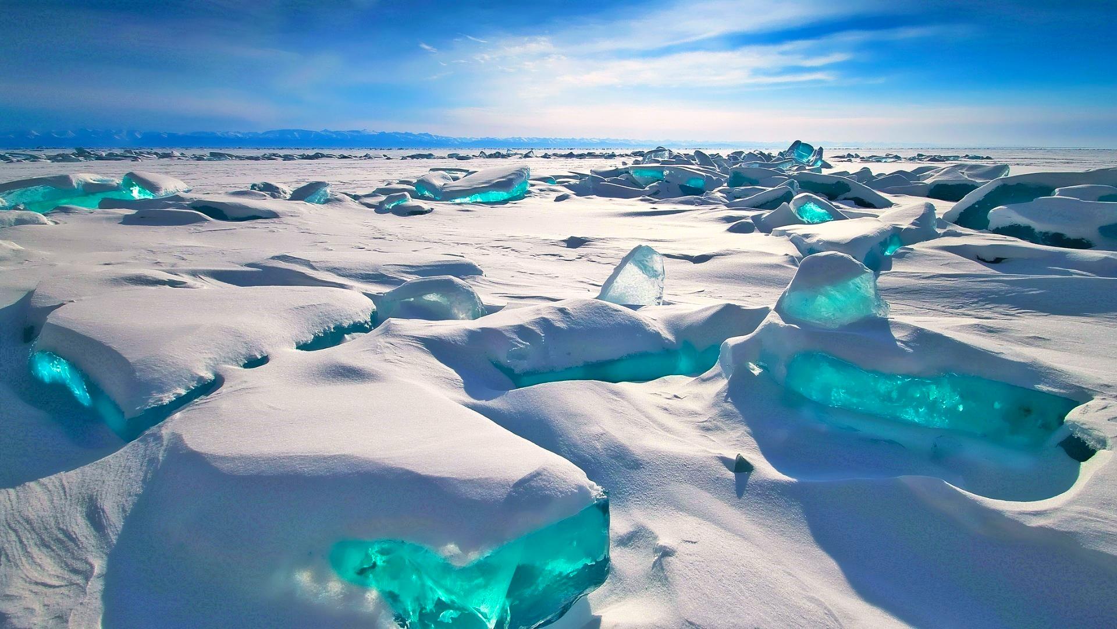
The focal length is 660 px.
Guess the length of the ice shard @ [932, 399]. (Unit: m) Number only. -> 0.93
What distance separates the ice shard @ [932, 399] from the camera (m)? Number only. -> 2.20
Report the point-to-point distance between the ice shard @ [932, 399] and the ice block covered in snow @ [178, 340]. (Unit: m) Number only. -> 2.53
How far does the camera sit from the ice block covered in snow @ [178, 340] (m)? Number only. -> 2.19
